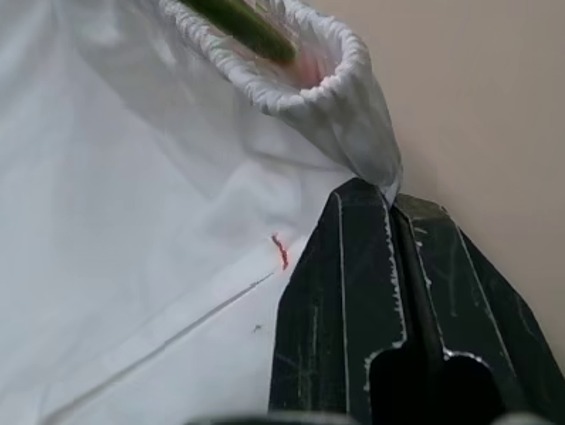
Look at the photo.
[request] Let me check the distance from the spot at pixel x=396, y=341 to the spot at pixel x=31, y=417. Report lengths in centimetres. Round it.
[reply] 14 cm.
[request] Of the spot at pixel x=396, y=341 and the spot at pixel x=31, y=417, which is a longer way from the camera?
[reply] The spot at pixel x=31, y=417.
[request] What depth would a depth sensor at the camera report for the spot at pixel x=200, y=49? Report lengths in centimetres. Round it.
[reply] 9 cm.
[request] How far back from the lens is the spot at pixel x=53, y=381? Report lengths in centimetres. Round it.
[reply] 17 cm.
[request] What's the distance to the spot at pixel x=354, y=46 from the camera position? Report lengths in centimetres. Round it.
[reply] 7 cm.
